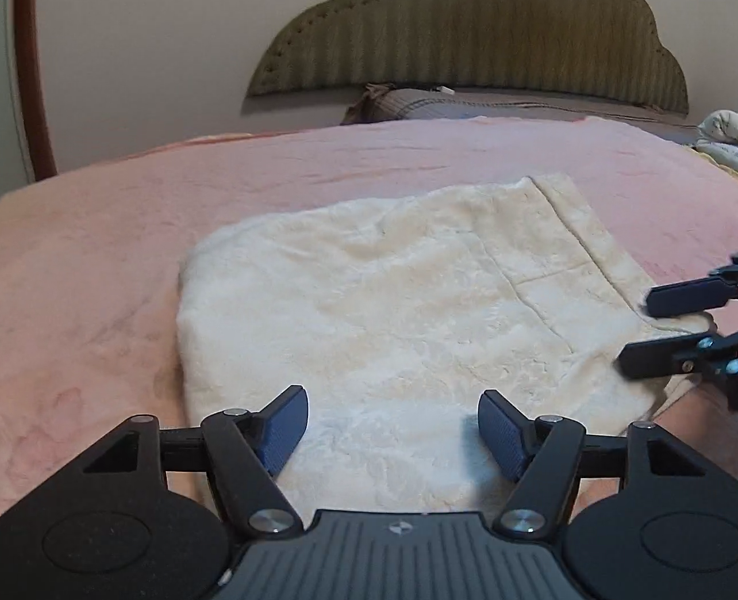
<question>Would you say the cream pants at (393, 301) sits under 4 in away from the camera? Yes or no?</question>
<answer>no</answer>
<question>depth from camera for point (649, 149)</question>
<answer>26.7 in</answer>
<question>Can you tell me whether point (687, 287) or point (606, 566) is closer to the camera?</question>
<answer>point (606, 566)</answer>
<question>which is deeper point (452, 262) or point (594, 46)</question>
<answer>point (594, 46)</answer>
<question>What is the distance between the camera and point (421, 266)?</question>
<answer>9.3 in</answer>
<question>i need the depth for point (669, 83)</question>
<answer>64.7 in</answer>
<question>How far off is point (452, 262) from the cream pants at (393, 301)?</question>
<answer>1.9 in</answer>
